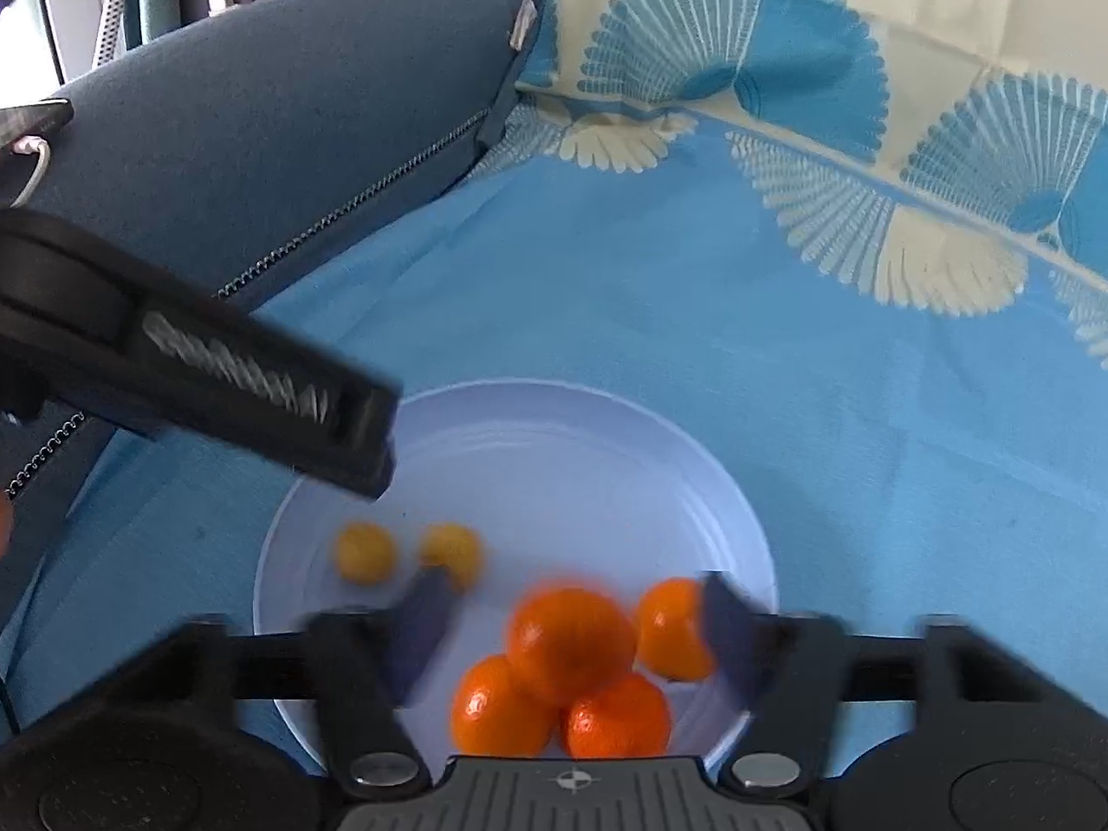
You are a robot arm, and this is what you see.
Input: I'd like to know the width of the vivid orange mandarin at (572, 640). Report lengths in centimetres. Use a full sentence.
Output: The vivid orange mandarin at (572, 640) measures 3.7 cm across.
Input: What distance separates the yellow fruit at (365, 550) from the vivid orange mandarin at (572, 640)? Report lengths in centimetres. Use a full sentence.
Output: The distance of the yellow fruit at (365, 550) from the vivid orange mandarin at (572, 640) is about 9.2 cm.
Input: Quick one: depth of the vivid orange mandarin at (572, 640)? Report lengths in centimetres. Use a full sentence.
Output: From the lens, the vivid orange mandarin at (572, 640) is about 18.1 cm away.
